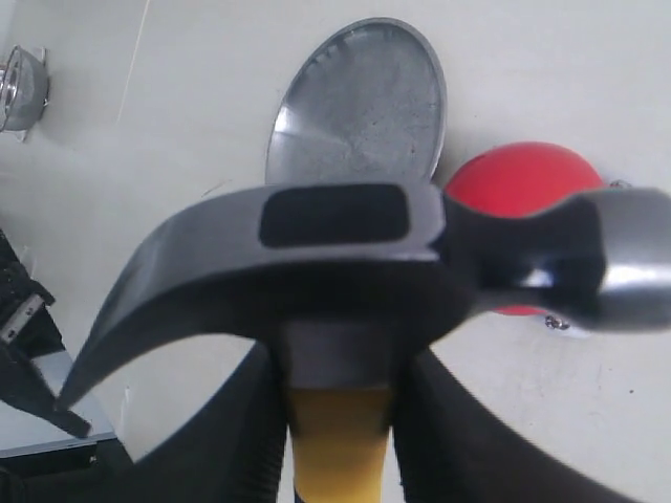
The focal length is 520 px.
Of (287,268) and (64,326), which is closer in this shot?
(287,268)

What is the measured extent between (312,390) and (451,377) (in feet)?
0.09

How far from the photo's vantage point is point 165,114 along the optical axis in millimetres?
725

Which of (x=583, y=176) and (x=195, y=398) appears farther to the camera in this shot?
(x=195, y=398)

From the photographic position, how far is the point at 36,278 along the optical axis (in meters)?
1.05

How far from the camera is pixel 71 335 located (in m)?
0.84

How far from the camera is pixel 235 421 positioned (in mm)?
81

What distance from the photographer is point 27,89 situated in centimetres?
121.9

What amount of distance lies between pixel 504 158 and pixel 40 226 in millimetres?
1086

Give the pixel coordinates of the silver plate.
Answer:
(362,105)

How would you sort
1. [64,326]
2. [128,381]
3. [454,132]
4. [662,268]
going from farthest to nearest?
[64,326]
[128,381]
[454,132]
[662,268]

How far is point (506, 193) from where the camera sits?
25.0 centimetres

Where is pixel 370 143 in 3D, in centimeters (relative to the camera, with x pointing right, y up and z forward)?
(3.0, 7.1, 41.6)

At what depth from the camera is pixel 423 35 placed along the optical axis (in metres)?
0.40

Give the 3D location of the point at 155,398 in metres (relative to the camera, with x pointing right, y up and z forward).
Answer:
(-0.206, -0.194, 0.603)

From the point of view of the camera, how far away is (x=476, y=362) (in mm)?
319

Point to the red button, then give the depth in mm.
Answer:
(514,178), 251 mm

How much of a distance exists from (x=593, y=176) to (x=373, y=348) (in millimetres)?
211

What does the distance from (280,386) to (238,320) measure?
3.1 cm
